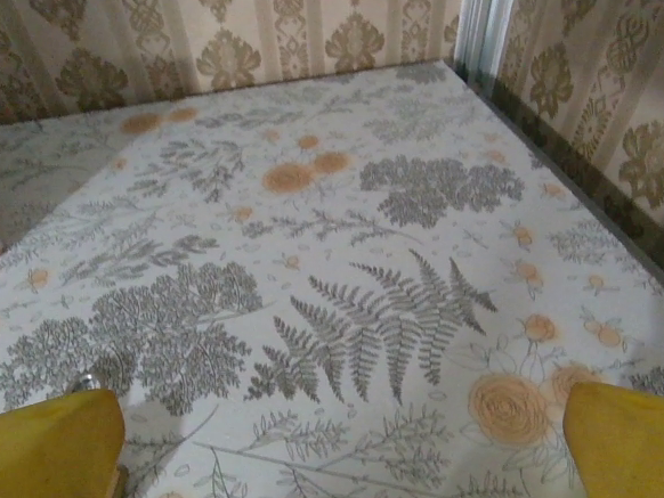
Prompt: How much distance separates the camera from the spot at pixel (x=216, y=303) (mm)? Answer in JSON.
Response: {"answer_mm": 287}

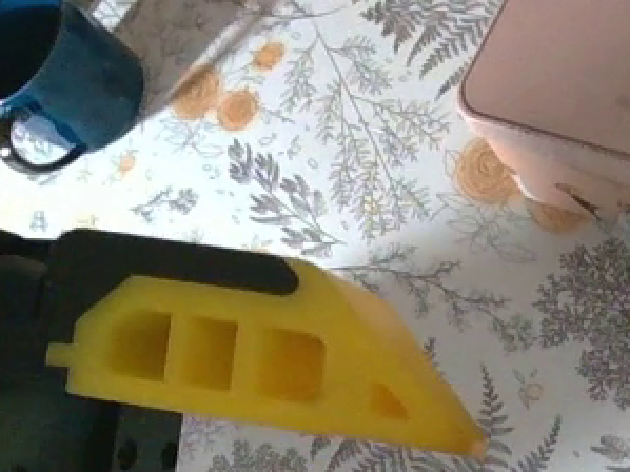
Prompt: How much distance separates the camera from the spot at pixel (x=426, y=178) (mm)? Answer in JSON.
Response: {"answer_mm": 439}

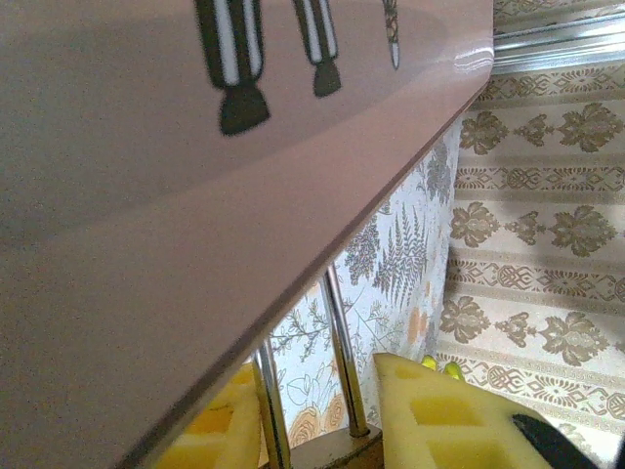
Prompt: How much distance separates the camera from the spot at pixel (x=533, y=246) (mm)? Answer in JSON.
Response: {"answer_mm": 522}

